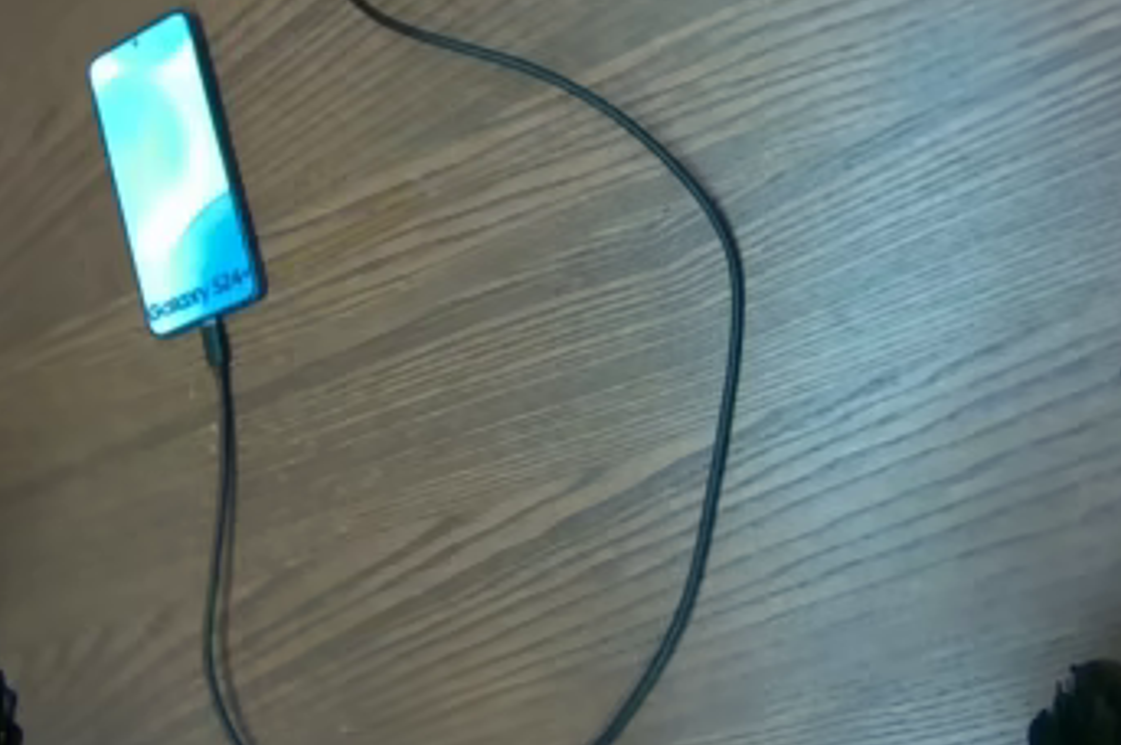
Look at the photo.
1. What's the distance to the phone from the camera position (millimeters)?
~553 millimetres
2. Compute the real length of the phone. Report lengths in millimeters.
~157 millimetres
